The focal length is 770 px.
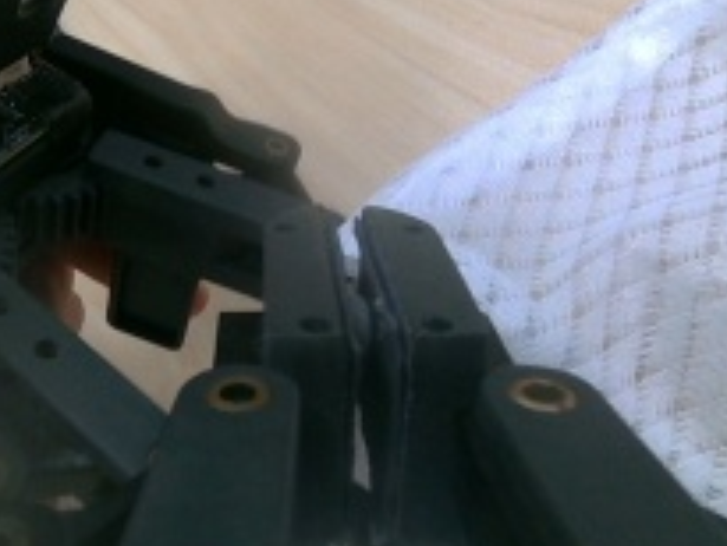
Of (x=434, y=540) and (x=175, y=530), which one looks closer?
(x=175, y=530)

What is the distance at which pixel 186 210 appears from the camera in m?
0.138

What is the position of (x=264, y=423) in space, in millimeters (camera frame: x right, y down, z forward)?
(-8, 13, 65)

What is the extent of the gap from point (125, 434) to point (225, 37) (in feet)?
0.751

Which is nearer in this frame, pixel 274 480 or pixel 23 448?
pixel 274 480

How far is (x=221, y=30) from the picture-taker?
28.8 centimetres

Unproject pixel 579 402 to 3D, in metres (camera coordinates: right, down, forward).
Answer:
(0.019, 0.011, 0.071)

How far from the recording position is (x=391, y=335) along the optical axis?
79 millimetres

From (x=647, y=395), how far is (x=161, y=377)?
141 mm

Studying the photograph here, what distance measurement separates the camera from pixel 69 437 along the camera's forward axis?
8.3cm

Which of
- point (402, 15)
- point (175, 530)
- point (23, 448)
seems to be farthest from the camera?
point (402, 15)

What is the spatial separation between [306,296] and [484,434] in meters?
0.024

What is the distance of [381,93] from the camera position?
236mm

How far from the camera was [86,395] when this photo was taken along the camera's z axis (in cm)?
8.6

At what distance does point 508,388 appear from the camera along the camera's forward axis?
0.239 ft

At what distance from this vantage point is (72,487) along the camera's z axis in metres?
0.084

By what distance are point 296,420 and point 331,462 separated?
0.014 metres

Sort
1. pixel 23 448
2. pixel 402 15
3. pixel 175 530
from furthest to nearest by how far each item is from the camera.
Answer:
1. pixel 402 15
2. pixel 23 448
3. pixel 175 530

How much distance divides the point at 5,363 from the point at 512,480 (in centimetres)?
5.5

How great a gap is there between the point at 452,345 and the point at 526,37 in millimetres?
163

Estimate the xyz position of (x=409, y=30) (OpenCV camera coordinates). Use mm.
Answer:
(14, -76, 240)

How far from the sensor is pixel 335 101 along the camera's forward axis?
245 mm

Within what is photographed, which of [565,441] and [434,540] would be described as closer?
[565,441]
